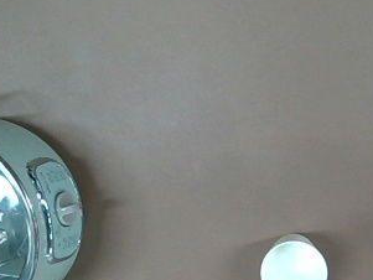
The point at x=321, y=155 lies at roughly 59.9 centimetres from the camera.
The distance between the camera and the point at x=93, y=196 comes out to 66.0 centimetres.
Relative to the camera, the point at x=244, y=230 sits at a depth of 62.1 centimetres.
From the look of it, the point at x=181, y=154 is 63.5 centimetres from the camera.
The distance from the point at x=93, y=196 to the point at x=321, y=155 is 30.5 centimetres.
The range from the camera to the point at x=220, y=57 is 62.1 centimetres.
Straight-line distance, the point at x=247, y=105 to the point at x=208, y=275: 23.0 centimetres.
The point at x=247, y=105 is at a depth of 61.6 centimetres.
